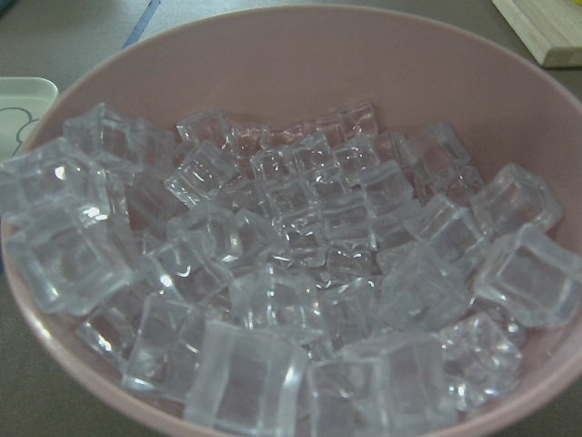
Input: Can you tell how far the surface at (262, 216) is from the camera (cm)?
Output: 19.2 centimetres
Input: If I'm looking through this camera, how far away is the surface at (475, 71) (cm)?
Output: 19.0 centimetres
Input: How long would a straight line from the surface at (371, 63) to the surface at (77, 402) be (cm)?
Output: 20.9 centimetres
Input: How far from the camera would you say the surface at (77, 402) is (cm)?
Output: 18.2 centimetres
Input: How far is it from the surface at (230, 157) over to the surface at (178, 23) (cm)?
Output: 27.3 centimetres
